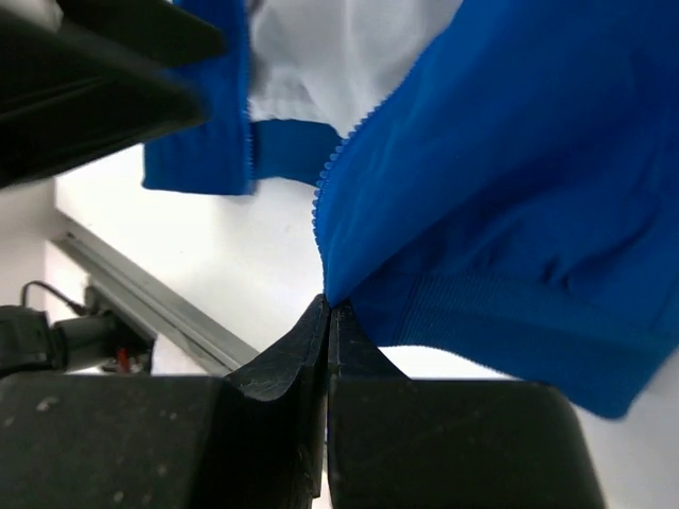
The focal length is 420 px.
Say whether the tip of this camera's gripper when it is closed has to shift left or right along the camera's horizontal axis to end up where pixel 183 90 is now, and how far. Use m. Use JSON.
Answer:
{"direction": "left", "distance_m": 0.060}

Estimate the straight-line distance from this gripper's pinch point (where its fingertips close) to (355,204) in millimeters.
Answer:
39

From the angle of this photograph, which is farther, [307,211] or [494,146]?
[307,211]

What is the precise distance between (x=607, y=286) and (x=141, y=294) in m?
0.474

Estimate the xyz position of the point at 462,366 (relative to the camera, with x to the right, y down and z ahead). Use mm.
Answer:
(61, 62, 223)

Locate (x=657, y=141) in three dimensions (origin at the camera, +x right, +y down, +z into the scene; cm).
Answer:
(10.6, -3.8, 14.2)

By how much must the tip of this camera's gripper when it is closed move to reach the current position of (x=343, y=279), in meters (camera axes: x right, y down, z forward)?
(0.004, -0.010, -0.018)

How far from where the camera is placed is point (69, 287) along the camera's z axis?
24.92 inches

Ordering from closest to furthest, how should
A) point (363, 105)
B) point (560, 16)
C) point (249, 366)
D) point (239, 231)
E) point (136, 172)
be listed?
point (249, 366)
point (560, 16)
point (363, 105)
point (239, 231)
point (136, 172)

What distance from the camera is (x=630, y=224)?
0.484ft

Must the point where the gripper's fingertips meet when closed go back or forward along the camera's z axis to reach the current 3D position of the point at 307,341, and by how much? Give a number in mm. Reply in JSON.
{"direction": "back", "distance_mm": 52}

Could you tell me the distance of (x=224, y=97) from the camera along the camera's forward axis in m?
0.296

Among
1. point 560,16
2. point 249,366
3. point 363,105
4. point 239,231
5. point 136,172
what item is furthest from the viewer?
point 136,172

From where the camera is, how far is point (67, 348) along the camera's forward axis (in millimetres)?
459

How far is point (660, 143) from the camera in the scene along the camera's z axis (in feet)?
0.469

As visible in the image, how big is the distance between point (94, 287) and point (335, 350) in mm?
578

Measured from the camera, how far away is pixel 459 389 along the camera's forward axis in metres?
0.033

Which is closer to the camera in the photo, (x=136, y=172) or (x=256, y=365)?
(x=256, y=365)

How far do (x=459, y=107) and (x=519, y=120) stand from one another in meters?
0.020

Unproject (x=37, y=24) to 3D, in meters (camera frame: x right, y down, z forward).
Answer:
(-0.106, -0.077, 0.141)

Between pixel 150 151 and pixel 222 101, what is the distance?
2.47 inches

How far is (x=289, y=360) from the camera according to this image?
0.282 feet

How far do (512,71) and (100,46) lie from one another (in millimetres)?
145

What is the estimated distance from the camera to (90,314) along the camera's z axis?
552mm

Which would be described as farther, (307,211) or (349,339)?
(307,211)

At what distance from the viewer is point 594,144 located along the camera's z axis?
14.4cm

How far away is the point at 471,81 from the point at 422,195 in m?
0.036
